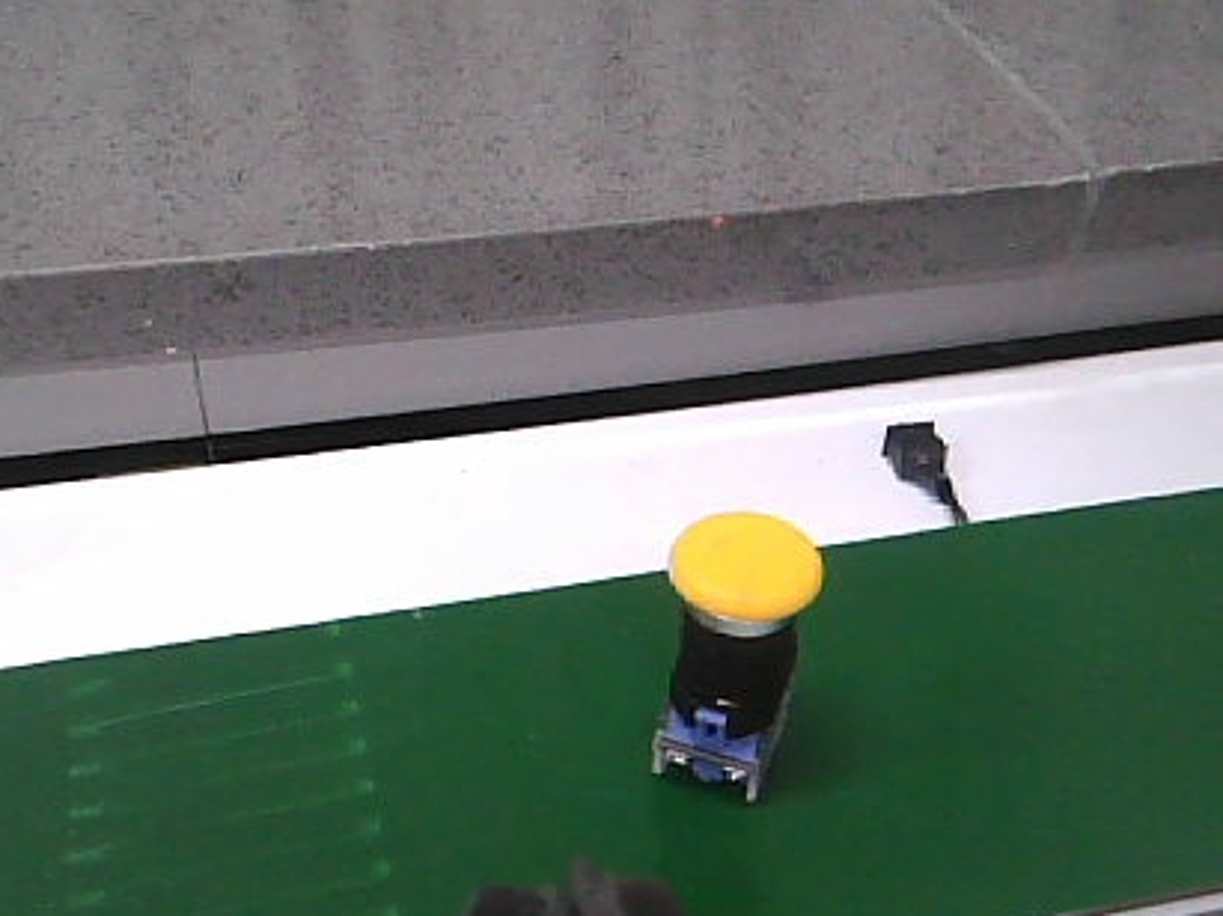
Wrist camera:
**How wide should I open the fingers to get around the yellow cap (meters)?**
0.035

